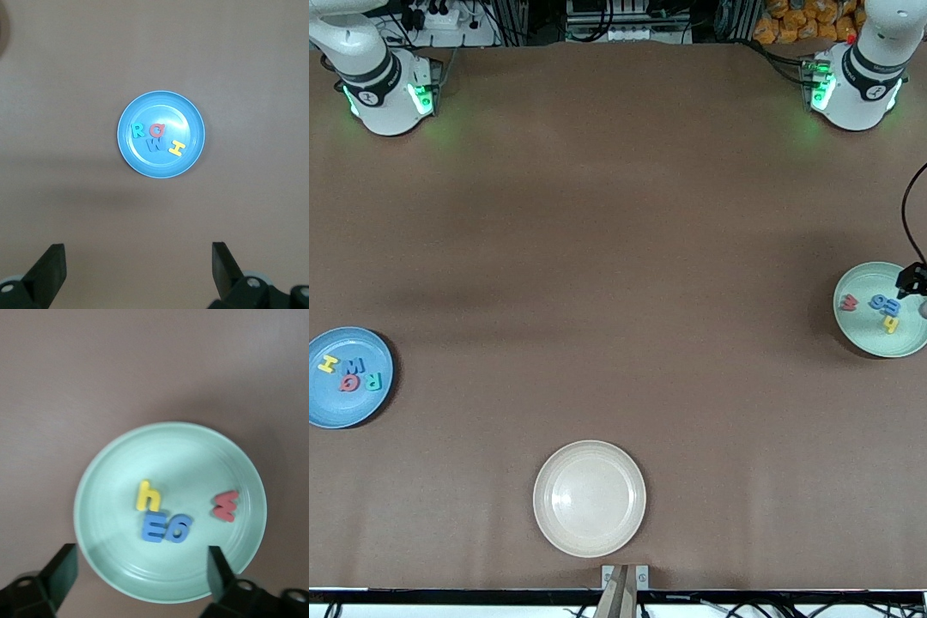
the plate located at x=111, y=566 forward offset from fingertips along the tool axis: 11.0 cm
side offset from the gripper to the plate located at x=111, y=566: 4.2 cm left
gripper-frame up/down to the plate located at x=111, y=566: 6.1 cm down
